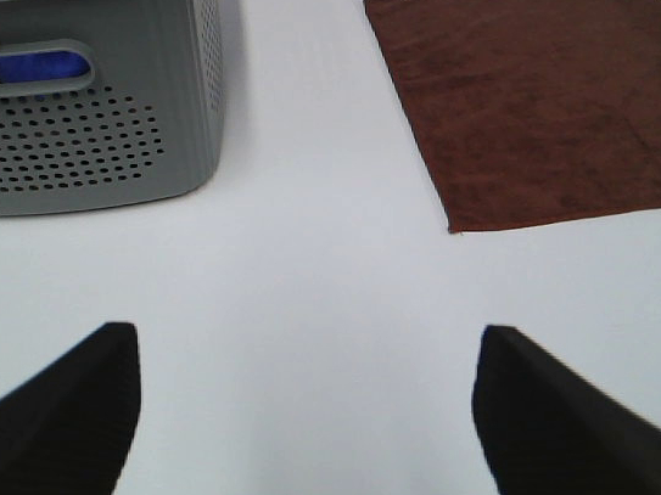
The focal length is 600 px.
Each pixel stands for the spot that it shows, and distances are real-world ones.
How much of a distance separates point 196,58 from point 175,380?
0.21m

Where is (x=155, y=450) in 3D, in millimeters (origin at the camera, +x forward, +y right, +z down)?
(359, -103, 118)

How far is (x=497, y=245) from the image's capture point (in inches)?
17.92

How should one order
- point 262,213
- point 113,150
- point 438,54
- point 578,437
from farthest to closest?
point 438,54, point 262,213, point 113,150, point 578,437

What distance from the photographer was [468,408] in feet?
1.25

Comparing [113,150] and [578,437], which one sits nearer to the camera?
[578,437]

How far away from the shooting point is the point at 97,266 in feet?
1.42

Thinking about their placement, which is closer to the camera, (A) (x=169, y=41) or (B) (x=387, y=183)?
(A) (x=169, y=41)

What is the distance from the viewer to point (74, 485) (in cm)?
9.2

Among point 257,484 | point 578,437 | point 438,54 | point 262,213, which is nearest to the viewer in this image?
point 578,437

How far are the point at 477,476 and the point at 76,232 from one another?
1.061 ft

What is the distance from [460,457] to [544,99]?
0.34 m

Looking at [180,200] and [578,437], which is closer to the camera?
[578,437]

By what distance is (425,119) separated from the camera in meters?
0.53

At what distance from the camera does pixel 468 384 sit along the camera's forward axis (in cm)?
38.9

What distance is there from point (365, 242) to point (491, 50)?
27.3 cm

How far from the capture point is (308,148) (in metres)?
0.51

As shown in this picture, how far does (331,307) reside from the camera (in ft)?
1.38

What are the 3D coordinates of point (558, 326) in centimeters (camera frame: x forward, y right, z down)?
(41.6, 15.3, 5.3)

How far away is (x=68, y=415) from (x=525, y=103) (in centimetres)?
53.0

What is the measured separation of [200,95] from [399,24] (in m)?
0.30

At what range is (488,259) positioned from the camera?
0.45m

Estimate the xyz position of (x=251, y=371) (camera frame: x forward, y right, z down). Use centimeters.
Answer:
(38.9, -5.1, 7.9)
